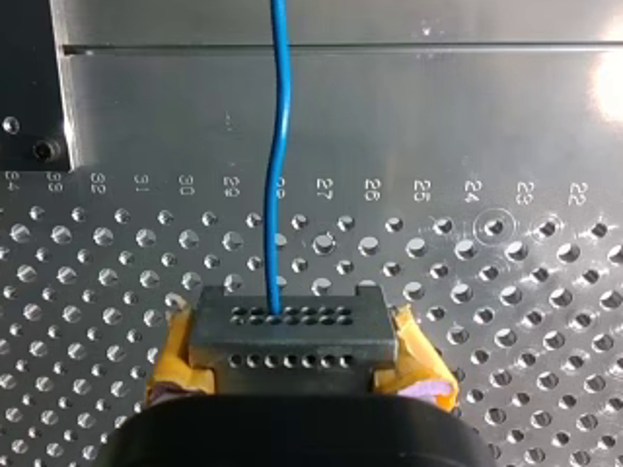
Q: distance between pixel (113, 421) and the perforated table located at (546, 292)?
Around 8.5in
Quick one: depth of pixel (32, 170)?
Around 9.8in
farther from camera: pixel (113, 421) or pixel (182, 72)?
Pixel (113, 421)
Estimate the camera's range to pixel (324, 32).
Around 9.0in
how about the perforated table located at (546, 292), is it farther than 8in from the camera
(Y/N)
Y
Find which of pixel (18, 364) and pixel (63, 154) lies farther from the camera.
Pixel (18, 364)
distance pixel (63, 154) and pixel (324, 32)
Around 4.7in
